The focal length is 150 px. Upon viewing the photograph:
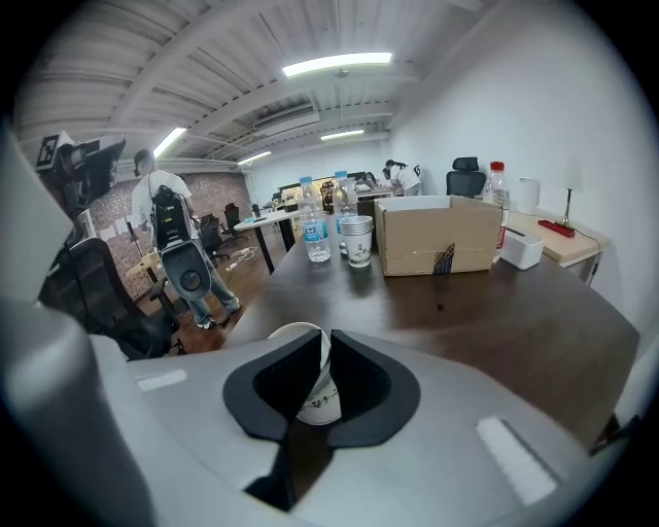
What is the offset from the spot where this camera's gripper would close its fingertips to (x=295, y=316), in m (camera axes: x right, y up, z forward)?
(-0.050, -0.045, 0.135)

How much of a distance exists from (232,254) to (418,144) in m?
4.368

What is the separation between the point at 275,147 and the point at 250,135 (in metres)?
1.401

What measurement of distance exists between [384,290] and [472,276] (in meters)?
0.181

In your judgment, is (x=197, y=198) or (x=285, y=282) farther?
(x=197, y=198)

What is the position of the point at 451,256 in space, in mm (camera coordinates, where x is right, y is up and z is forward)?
(227, 0, 244)

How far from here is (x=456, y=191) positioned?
1451mm

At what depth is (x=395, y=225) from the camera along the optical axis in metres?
0.247

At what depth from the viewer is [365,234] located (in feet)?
1.016

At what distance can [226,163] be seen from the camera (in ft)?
12.253

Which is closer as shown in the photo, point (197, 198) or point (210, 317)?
point (210, 317)

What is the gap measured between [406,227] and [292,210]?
166.0 cm

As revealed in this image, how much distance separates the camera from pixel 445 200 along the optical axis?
379mm

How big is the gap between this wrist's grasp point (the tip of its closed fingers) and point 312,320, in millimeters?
132

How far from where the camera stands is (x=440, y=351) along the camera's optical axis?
0.462 feet

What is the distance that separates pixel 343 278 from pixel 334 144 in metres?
5.248

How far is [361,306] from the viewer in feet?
0.780

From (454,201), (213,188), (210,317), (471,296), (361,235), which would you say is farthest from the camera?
(213,188)

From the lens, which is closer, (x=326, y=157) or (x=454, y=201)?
(x=454, y=201)

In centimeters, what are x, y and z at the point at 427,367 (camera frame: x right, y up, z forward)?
(4.5, -5.1, 5.4)

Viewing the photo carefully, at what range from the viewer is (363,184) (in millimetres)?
2817

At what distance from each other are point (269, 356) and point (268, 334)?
17.3 cm

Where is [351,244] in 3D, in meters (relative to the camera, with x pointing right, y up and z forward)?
(0.047, 0.027, 0.324)

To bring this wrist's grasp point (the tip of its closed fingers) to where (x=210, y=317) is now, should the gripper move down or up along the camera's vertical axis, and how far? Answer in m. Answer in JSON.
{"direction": "down", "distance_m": 0.510}

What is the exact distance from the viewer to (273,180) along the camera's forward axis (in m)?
4.633

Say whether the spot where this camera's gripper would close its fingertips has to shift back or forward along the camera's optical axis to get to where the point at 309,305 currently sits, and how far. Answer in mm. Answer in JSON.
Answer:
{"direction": "forward", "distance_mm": 155}

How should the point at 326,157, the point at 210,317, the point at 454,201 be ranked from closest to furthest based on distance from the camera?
the point at 454,201
the point at 210,317
the point at 326,157
